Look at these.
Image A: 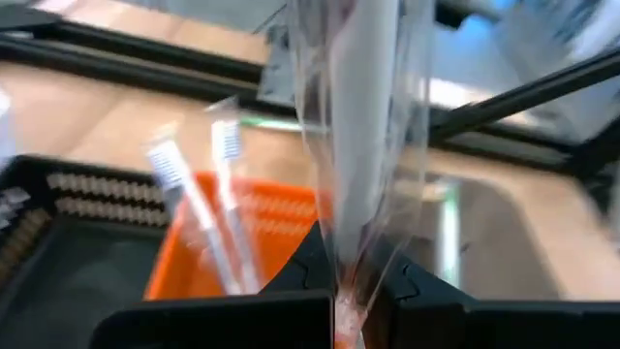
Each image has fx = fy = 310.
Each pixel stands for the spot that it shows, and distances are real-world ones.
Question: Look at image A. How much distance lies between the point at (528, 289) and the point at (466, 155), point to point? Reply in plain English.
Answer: Roughly 22.1 cm.

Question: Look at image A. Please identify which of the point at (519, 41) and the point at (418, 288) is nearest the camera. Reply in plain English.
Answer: It's the point at (418, 288).

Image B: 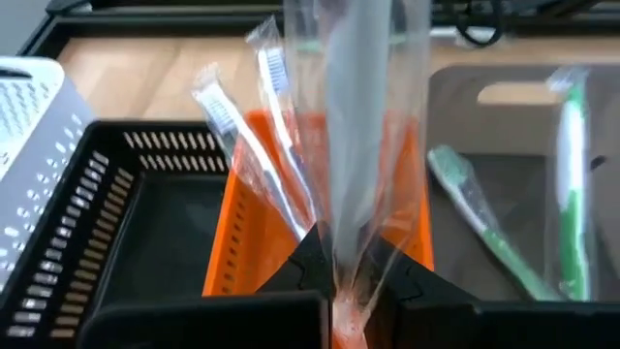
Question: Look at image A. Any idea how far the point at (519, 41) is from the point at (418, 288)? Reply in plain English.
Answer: The distance is about 372.4 cm.

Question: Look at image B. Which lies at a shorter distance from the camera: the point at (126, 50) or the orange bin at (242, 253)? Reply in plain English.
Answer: The closer one is the orange bin at (242, 253).

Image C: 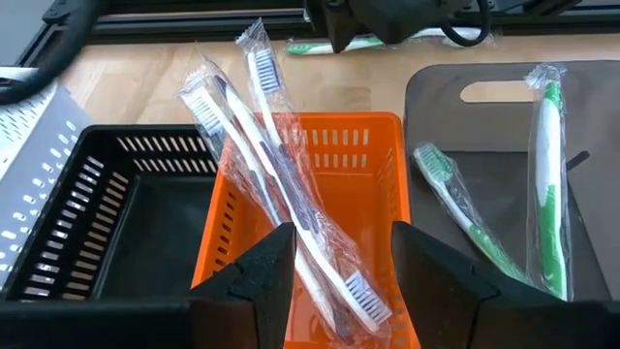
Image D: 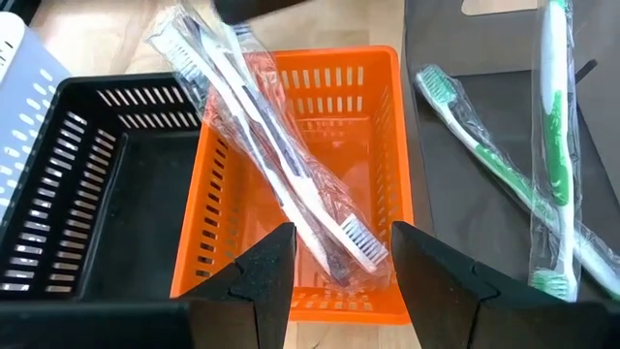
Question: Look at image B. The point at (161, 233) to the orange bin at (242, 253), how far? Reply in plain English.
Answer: That's roughly 8.1 cm.

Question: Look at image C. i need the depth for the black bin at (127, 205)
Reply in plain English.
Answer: Depth: 24.6 cm.

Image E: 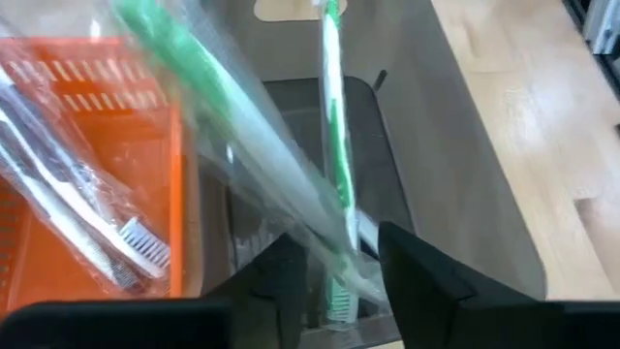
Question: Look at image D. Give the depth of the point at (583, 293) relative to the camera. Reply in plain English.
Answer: 16.6 cm from the camera.

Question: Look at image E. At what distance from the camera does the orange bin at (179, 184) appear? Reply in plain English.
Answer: It's 14.1 cm away.

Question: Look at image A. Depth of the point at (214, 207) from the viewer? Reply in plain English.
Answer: I'd estimate 20.9 cm.

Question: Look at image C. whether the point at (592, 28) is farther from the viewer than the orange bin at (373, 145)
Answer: Yes

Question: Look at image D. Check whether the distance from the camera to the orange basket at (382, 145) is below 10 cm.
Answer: No

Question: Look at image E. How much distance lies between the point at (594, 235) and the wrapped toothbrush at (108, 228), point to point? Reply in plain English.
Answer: It's about 31.4 cm.

